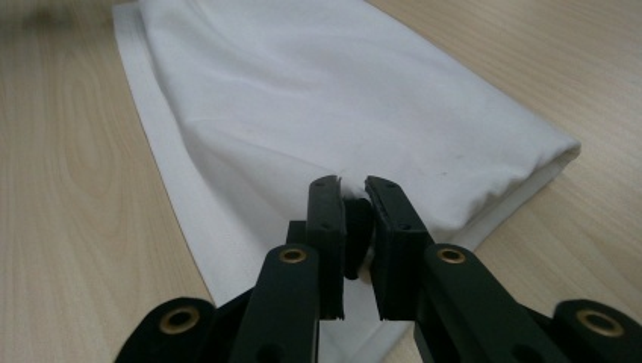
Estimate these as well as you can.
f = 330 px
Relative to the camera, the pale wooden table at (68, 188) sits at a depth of 187 mm.
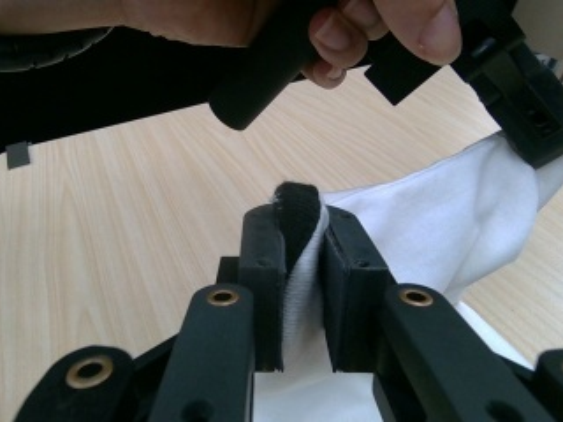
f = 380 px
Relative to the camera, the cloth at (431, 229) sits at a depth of 126 mm.
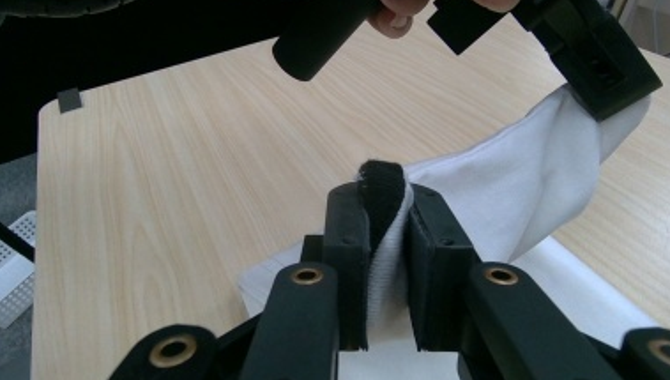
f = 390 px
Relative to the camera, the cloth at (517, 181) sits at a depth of 137 mm.
